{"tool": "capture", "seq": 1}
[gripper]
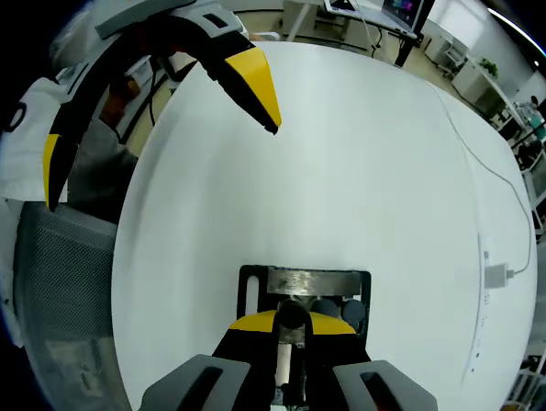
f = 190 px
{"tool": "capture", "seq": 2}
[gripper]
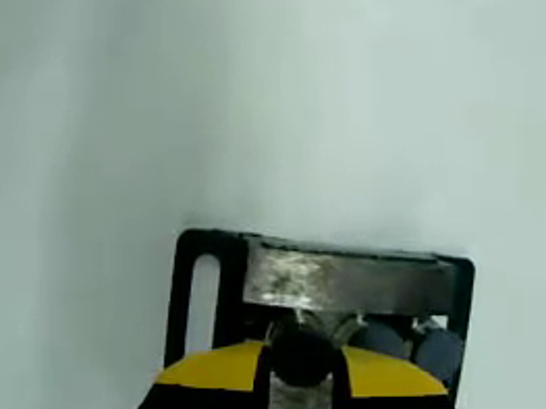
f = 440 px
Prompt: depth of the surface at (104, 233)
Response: 0.186 m

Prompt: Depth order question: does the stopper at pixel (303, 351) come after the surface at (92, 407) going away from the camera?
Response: no

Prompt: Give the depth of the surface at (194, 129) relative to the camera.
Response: 0.192 m

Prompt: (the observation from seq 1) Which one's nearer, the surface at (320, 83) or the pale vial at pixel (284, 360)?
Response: the pale vial at pixel (284, 360)

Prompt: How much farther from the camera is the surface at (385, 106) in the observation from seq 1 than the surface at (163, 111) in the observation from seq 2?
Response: 0.085 m

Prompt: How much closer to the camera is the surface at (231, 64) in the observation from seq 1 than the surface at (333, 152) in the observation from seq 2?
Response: 0.124 m

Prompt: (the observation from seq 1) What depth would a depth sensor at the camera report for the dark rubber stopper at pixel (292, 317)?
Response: 0.107 m

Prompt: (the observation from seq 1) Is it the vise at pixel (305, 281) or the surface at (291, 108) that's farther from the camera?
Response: the surface at (291, 108)

